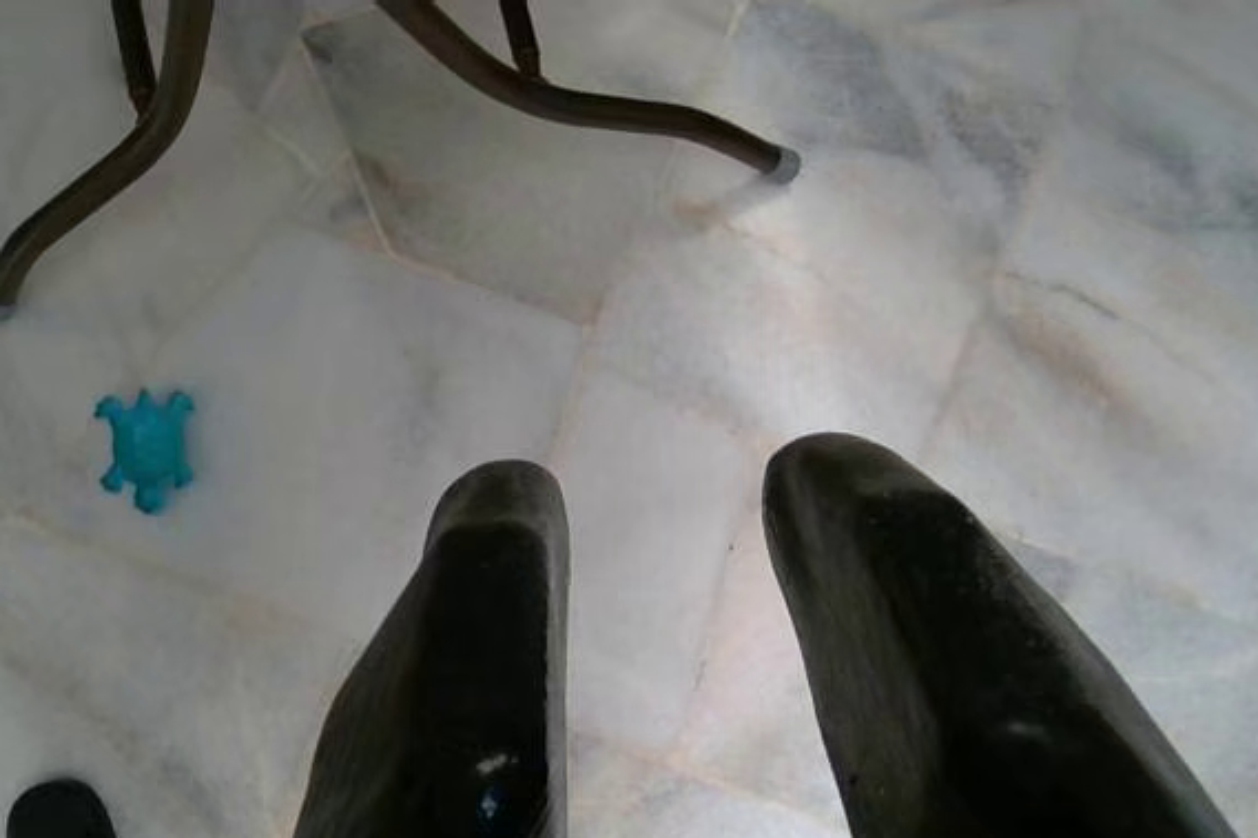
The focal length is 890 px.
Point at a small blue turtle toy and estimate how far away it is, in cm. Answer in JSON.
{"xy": [145, 446], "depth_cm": 65.4}
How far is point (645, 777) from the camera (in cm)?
64.5
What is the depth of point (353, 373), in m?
0.683
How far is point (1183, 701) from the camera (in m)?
0.673
